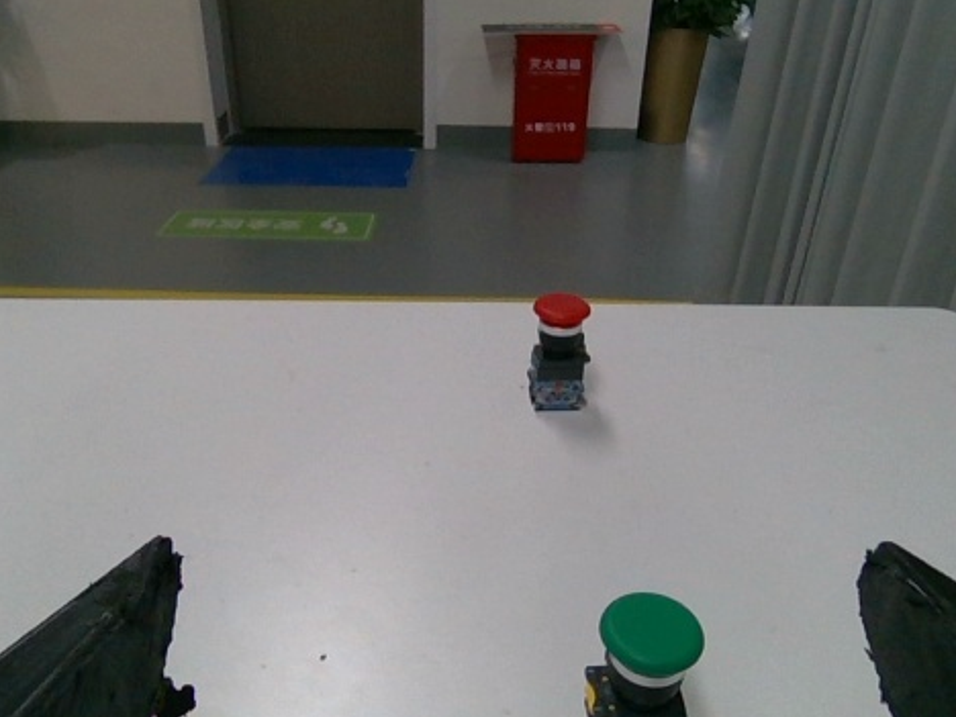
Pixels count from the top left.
### Please estimate the fingertips' distance from the green-capped button at (652, 632).
0.214 metres

